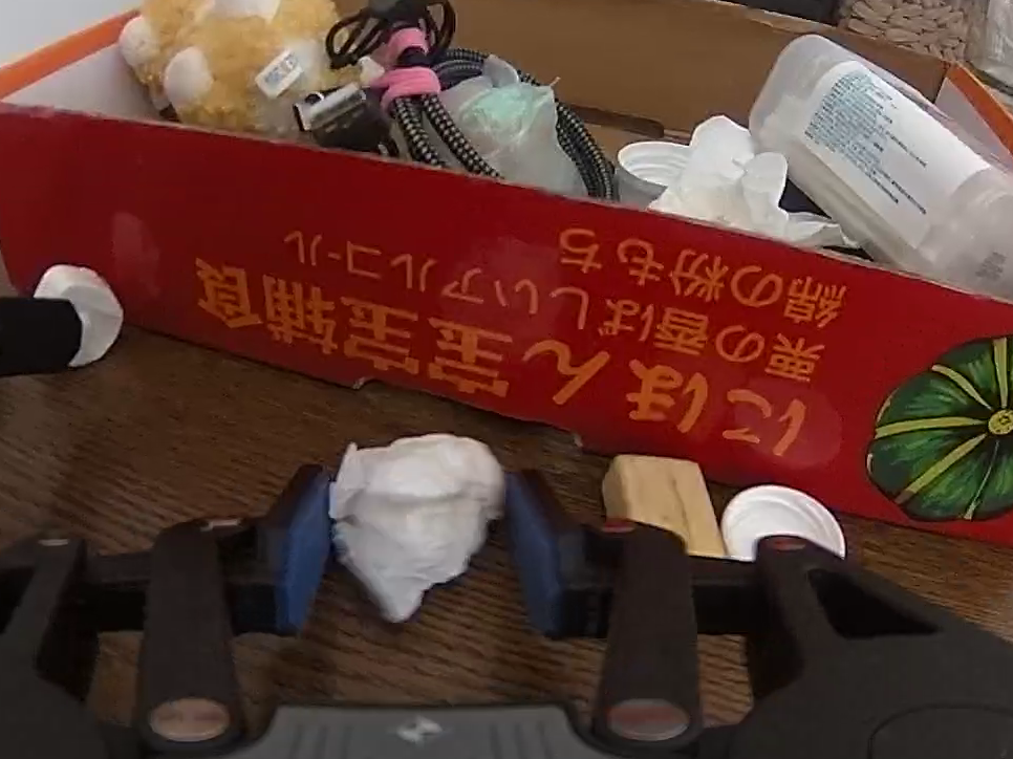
[request] Edge to edge, how wide is the white tissue @ column 411, row 507 in cm? Answer in a sentence.
[reply] The white tissue @ column 411, row 507 is approximately 3.5 cm in width.
[request] What depth would a depth sensor at the camera report for the white bottle cap @ column 767, row 512 in cm? Answer in a sentence.
[reply] Relative to the camera, the white bottle cap @ column 767, row 512 sits at a depth of 15.9 cm.
[request] For the log: distance between the white tissue @ column 411, row 507 and the white bottle cap @ column 767, row 512 in cm? Answer in a sentence.
[reply] Measured in 3D, the distance from the white tissue @ column 411, row 507 to the white bottle cap @ column 767, row 512 is 8.2 cm.
